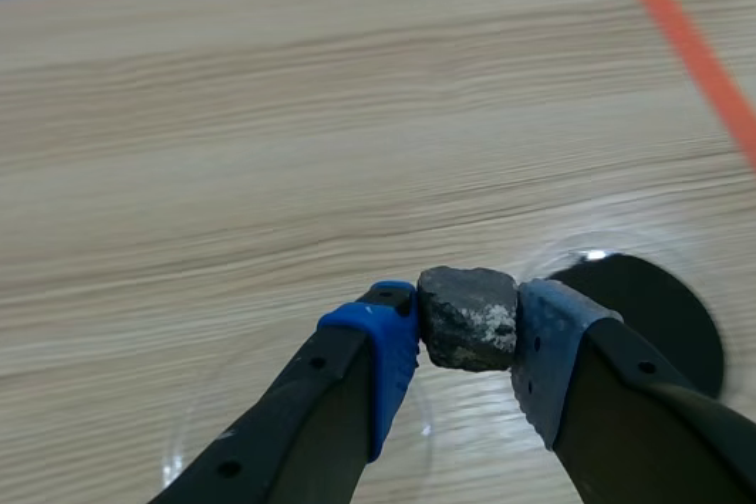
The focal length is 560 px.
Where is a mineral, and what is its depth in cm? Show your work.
Pixel: (469, 318)
Edges: (464, 369), (468, 268)
Span in pixels = √((468 - 464)² + (369 - 268)²) = 101 px
Physical span ≈ 2.5 cm
Distance from the camera = focal length × physical span / span in pixels = 560 × 2.5 / 101 = 13.9 cm
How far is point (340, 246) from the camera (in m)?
0.24
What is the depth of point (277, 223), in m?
0.24
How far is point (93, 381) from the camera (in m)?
0.21
